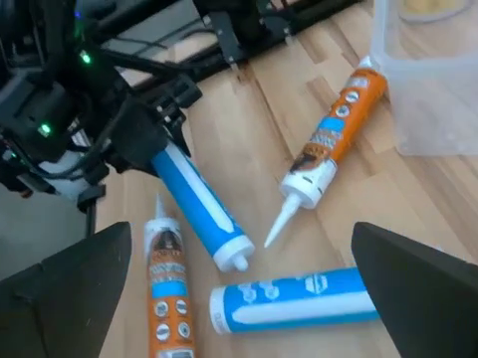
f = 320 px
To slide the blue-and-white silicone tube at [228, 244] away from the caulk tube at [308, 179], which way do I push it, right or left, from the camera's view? left
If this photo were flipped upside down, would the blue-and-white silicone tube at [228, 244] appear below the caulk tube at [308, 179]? no
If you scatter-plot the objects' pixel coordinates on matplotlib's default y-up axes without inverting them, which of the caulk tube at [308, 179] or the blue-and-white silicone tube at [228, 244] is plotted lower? the caulk tube
